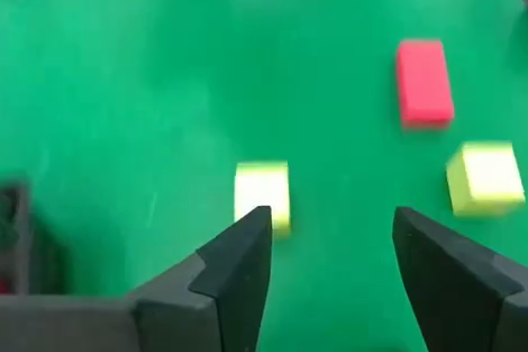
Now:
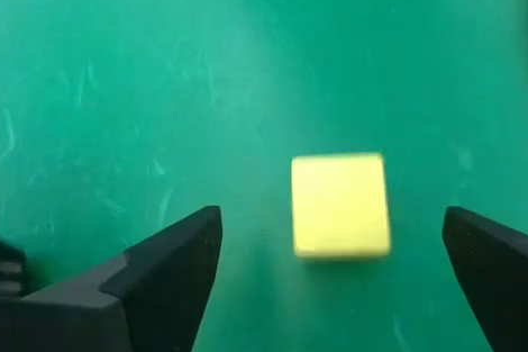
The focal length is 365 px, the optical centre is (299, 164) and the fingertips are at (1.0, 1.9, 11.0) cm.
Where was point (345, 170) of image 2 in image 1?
[265, 175]
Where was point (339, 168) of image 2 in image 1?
[261, 173]
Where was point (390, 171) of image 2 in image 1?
[295, 179]
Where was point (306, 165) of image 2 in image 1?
[242, 171]
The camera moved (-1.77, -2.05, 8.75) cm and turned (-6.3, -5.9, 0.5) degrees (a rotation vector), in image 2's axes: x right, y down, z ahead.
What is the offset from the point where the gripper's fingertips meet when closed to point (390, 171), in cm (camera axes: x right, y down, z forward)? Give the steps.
Same point in image 1: (295, 179)
Lens distortion: small
Without the rotation = (295, 179) rotated by (6.3, 5.9, -0.5) degrees = (333, 139)
Disparity in x = 333 - 390 = -57 px
Pixels from centre = 333 - 299 = 34 px
Depth = (focal length · move right - pixels from centre · move ahead) / disparity = (365 · (-1.77) - 34 · 8.75) / (-57) = (-646.05 - 297.5) / (-57) = -943.55 / (-57) = 16.6 cm
Right of the camera = (x - centre x) · depth / focal length = (390 - 299) · 16.6 / 365 = 4.1 cm
Down from the camera = (y - centre y) · depth / focal length = (171 - 164) · 16.6 / 365 = 0.3 cm
From the fingertips = (right, down, depth) - fingertips = (4.1, 0.3, 16.6) - (1.0, 1.9, 11.0) = (3.1, -1.6, 5.6) cm
Between the fingers? no
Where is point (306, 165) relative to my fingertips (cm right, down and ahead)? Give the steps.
Same point in image 1: (242, 171)
Lens distortion: small
Without the rotation = (242, 171) rotated by (6.3, 5.9, -0.5) degrees = (280, 131)
Disparity in y = 131 - 165 = -34 px
Pixels from centre = 131 - 164 = -33 px
Depth = (focal length · move down - pixels from centre · move ahead) / disparity = (365 · (-2.05) - (-33) · 8.75) / (-34) = (-748.25 - (-288.75)) / (-34) = -459.5 / (-34) = 13.5 cm
Right of the camera = (x - centre x) · depth / focal length = (306 - 299) · 13.5 / 365 = 0.3 cm
Down from the camera = (y - centre y) · depth / focal length = (165 - 164) · 13.5 / 365 = 0.0 cm
From the fingertips = (right, down, depth) - fingertips = (0.3, 0.0, 13.5) - (1.0, 1.9, 11.0) = (-0.7, -1.9, 2.5) cm
Between the fingers? no
